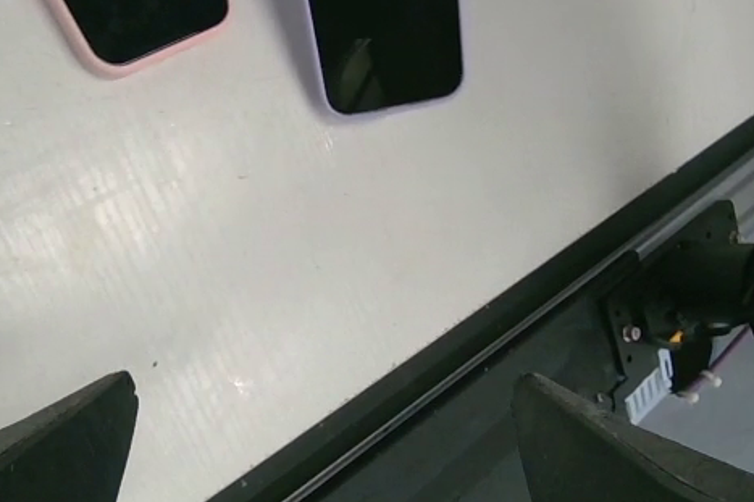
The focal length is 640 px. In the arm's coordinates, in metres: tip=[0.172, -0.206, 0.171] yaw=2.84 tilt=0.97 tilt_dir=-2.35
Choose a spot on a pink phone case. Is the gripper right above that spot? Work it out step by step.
Pink phone case: pixel (108, 70)
Spot straight below the gripper: (128, 333)
Gap right in the image ~ -0.009 m
Gap up in the image ~ 0.111 m
Image right, in the arm's axes = (cos(yaw), sin(yaw)) = (cos(2.84), sin(2.84)) = (-0.955, 0.297)
Image up, in the arm's axes = (-sin(yaw), cos(yaw)) = (-0.297, -0.955)
Move = gap right * image right + gap up * image up = -0.009 * (-0.955, 0.297) + 0.111 * (-0.297, -0.955) = (-0.024, -0.109) m
Target = tip + move = (0.172, -0.206) + (-0.024, -0.109) = (0.148, -0.315) m
Distance to move = sqrt((-0.024)**2 + (-0.109)**2) = 0.112 m
Lined up (within 0.02 m)? 0.112 >= 0.02, so no
